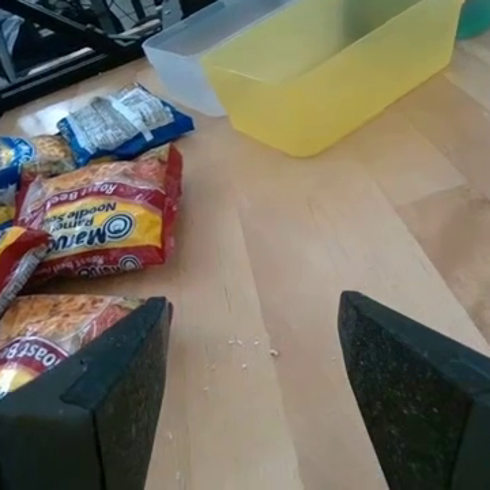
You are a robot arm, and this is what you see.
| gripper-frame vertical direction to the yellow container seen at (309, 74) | up |
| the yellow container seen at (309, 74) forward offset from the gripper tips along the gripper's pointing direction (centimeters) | 21.6 |
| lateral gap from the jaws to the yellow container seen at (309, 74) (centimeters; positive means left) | -5.5 |
